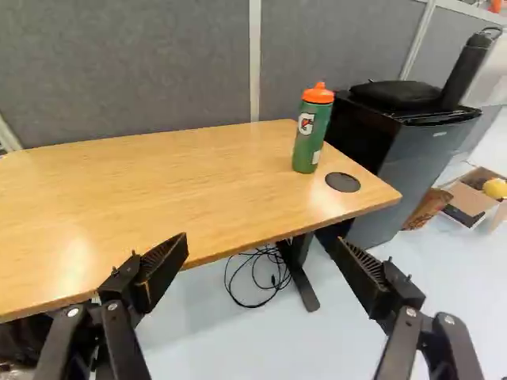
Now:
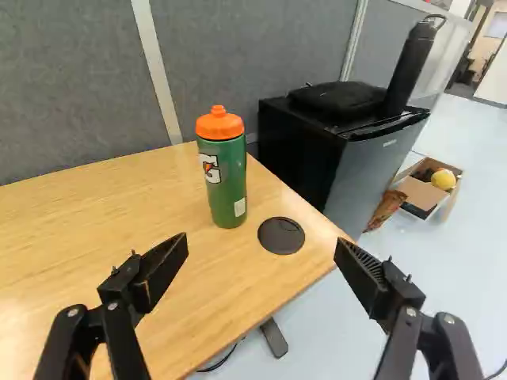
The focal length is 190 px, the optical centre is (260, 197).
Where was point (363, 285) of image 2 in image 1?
on the gripper
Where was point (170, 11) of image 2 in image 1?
[273, 18]
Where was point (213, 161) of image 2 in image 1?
[311, 118]
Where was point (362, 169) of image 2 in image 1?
[411, 154]
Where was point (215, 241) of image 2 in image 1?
[296, 179]
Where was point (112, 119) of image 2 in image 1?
[217, 96]
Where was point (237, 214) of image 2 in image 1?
[313, 162]
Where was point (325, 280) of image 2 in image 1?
hidden
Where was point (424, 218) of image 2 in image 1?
[469, 226]
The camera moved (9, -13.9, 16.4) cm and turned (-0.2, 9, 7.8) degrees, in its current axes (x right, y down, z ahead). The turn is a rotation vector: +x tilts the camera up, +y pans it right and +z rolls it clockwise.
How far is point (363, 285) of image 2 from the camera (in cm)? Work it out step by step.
Match in image 1: it moves with the camera, so can't triangulate
Depth ≈ 13.4 cm
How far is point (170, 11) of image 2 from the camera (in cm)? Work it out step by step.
Match in image 1: (273, 18)
Lens distortion: too large to triangulate
Depth ≈ 47.5 cm
